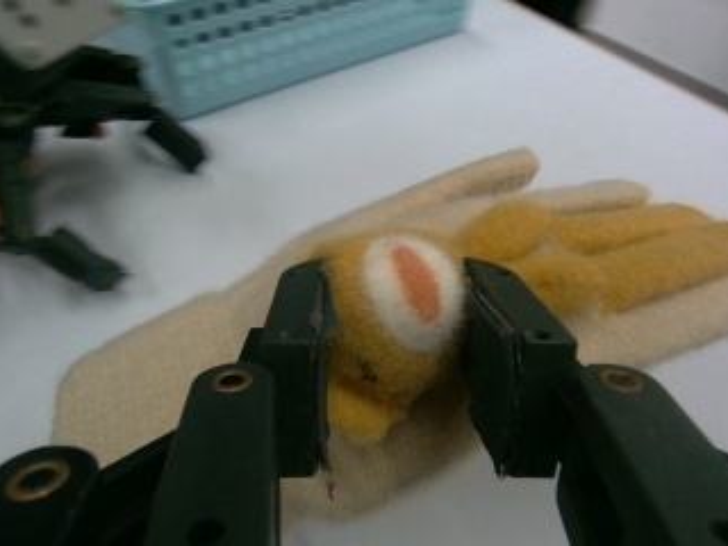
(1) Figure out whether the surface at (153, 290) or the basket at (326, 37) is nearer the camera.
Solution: The surface at (153, 290)
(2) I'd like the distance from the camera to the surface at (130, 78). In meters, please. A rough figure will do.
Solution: 0.29 m
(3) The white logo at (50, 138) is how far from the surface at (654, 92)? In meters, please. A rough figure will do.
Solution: Not in frame
